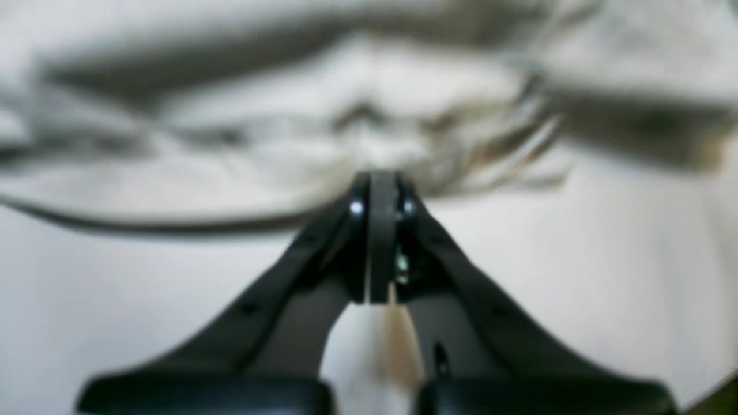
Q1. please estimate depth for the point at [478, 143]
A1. About 188 mm.

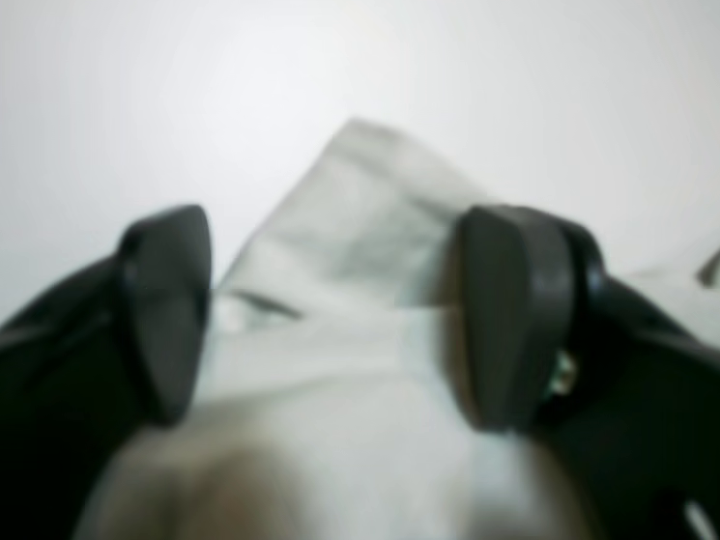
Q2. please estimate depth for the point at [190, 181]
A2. About 115 mm.

